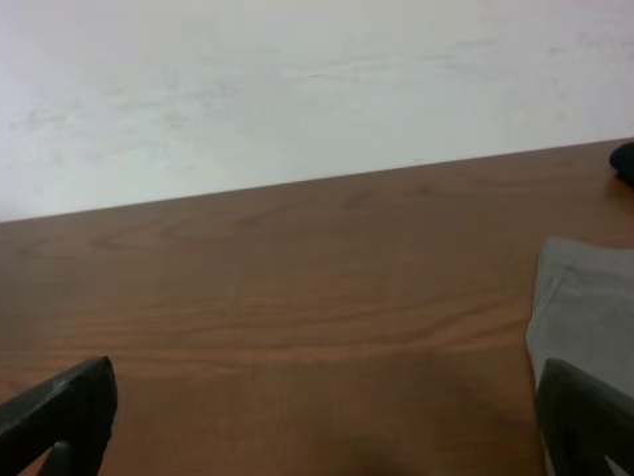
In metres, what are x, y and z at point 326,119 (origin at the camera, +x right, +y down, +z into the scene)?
(0.014, -0.161, 0.583)

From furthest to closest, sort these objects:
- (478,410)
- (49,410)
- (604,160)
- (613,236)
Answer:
1. (604,160)
2. (613,236)
3. (478,410)
4. (49,410)

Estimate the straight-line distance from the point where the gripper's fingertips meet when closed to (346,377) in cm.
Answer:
22.5

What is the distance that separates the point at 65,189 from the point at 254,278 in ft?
1.302

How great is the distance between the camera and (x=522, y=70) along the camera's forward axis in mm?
543

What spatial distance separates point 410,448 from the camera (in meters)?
0.255

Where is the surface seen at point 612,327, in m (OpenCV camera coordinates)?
(0.208, 0.063, 0.296)

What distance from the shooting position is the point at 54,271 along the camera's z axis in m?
0.515

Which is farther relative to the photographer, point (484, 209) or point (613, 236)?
point (484, 209)

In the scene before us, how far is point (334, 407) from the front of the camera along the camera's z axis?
289mm

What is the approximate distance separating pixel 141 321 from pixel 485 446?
1.011ft

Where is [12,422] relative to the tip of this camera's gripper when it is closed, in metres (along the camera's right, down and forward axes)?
(-0.049, -0.006, -0.028)

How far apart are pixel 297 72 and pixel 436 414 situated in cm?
44.2

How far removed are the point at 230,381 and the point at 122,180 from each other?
43.1 centimetres

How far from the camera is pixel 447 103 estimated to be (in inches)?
22.31

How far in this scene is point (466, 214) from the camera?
47.6cm

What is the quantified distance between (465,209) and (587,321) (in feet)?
0.683

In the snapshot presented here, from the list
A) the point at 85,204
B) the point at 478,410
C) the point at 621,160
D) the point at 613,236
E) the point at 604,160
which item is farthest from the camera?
the point at 85,204

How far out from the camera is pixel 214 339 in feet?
1.206

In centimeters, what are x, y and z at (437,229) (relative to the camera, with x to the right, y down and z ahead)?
(13.1, -0.9, 46.1)

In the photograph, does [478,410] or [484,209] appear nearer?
[478,410]

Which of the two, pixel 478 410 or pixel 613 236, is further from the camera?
pixel 613 236

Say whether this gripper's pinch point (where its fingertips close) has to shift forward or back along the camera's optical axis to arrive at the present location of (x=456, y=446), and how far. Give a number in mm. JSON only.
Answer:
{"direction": "forward", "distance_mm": 157}

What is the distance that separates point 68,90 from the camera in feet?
1.884

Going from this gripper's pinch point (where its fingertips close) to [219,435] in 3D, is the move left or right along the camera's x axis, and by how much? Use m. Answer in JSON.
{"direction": "left", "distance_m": 0.066}

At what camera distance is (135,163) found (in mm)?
624

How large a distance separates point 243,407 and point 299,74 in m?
0.417
